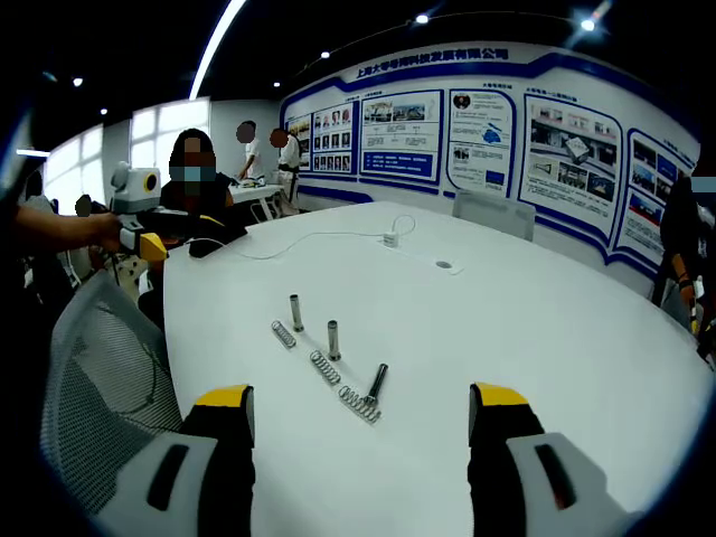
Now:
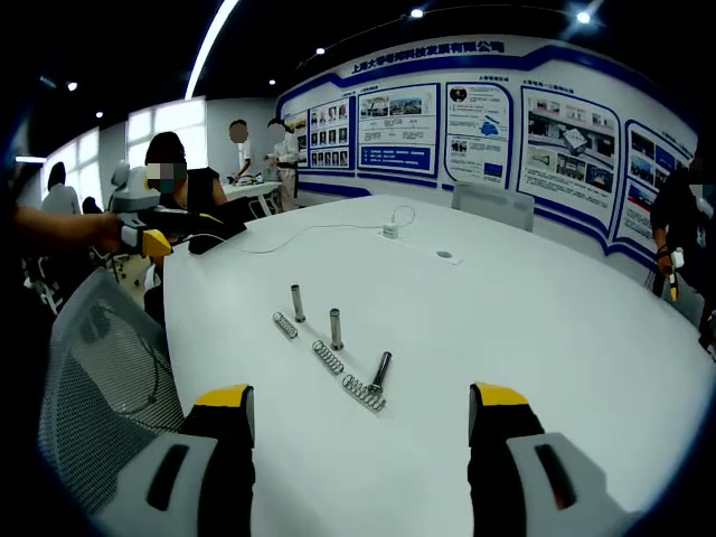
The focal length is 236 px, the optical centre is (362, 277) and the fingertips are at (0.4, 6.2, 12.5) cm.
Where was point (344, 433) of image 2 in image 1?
[339, 442]
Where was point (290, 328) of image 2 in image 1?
[288, 337]
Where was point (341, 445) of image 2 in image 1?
[337, 454]
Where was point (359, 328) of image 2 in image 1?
[357, 337]
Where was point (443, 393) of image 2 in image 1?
[440, 403]
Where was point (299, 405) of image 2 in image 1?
[296, 414]
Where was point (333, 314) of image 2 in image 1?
[331, 326]
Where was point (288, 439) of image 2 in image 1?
[286, 444]
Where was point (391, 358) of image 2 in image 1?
[387, 370]
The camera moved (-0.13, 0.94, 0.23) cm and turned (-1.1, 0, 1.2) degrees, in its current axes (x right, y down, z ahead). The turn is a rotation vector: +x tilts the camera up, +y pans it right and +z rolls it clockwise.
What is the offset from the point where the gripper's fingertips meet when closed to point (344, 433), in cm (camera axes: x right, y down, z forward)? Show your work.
Same point in image 1: (339, 442)
Lens distortion: too large to triangulate
Depth by eye: about 19.0 cm
Right of the camera: about -1.7 cm
Down from the camera: about 15.0 cm
From the fingertips = (right, down, depth) - fingertips = (-1.7, 15.0, 19.0) - (0.4, 6.2, 12.5) = (-2.1, 8.8, 6.5) cm
Would closing now pinch that exact spot? no
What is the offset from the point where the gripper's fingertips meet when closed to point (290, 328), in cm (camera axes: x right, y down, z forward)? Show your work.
Same point in image 1: (288, 337)
Lens distortion: small
Without the rotation = (288, 337) rotated by (1.1, 0, -1.2) degrees = (290, 334)
Parallax in y = 334 - 328 = 6 px, too small to triangulate
Depth by eye: about 31.3 cm
Right of the camera: about -10.0 cm
Down from the camera: about 7.1 cm
From the fingertips = (right, down, depth) - fingertips = (-10.0, 7.1, 31.3) - (0.4, 6.2, 12.5) = (-10.4, 0.9, 18.8) cm
Would closing now pinch that exact spot? no
